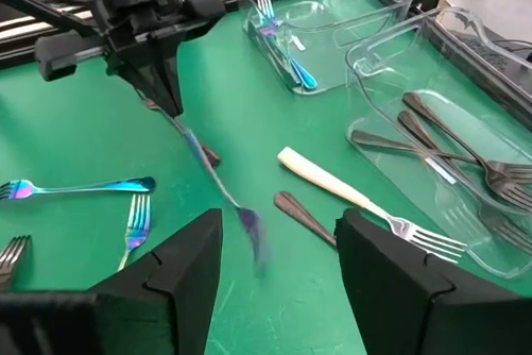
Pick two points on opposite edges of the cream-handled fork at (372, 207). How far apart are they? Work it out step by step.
True size ≈ 20.5 cm
Edge pixels: (277, 155), (460, 255)
Size in the image = √((460 - 277)² + (255 - 155)²) = 209 px
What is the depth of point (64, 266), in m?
0.349
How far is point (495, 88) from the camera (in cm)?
42.9
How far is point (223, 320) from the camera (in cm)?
30.2
